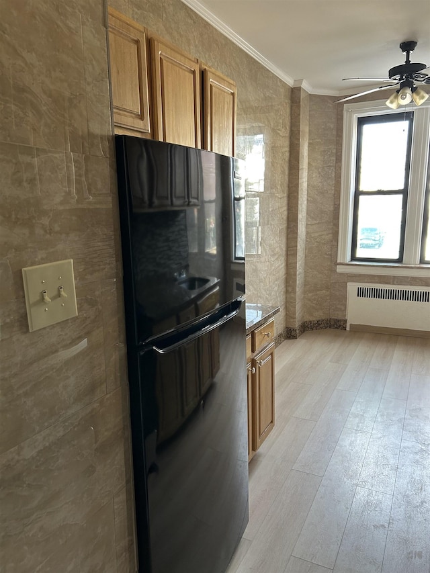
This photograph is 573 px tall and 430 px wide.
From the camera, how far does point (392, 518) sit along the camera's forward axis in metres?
2.06

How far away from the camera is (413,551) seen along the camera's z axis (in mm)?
1871

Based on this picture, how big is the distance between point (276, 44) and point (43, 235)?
3272mm

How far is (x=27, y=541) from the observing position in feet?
2.71

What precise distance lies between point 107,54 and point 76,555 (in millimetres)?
1189

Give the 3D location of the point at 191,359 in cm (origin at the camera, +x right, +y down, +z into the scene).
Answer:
(-8, 24, 136)

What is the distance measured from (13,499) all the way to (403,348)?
14.5 feet

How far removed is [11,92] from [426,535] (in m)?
2.41

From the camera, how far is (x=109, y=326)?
1041mm

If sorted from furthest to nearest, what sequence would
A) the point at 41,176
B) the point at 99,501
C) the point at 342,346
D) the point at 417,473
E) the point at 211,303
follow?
the point at 342,346 → the point at 417,473 → the point at 211,303 → the point at 99,501 → the point at 41,176

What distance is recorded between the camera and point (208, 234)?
4.63ft

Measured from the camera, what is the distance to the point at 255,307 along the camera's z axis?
2744 millimetres

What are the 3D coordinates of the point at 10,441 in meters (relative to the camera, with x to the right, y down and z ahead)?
(-0.39, 0.29, 0.78)

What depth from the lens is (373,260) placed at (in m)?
5.00

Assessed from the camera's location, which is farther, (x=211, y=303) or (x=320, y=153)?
(x=320, y=153)

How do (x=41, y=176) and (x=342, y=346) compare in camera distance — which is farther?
(x=342, y=346)

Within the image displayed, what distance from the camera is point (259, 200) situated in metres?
3.85

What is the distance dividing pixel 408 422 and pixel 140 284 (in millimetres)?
2666

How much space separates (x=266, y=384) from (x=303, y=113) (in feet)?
10.8

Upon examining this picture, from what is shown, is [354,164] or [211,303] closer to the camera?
[211,303]

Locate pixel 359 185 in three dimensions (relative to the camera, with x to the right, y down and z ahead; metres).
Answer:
(1.75, -1.23, 4.95)

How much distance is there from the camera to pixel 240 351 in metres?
1.73

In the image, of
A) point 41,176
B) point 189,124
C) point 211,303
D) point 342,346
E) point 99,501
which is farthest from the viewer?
point 342,346
